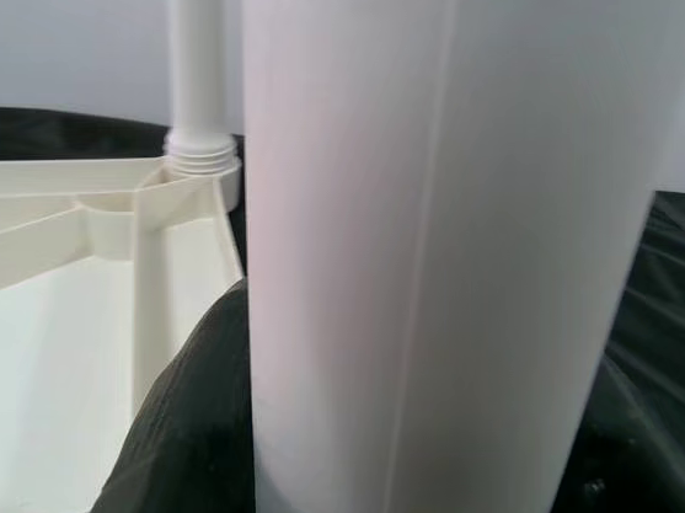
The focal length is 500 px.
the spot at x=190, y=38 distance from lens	36.3 centimeters
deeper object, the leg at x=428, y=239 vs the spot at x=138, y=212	the spot at x=138, y=212
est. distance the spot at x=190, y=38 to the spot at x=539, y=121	37.7 centimeters
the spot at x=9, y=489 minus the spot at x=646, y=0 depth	15.2 centimeters
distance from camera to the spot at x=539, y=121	4.4 centimeters
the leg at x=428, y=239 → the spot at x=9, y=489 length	22.0 centimeters
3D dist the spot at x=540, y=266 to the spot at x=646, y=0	2.4 centimeters
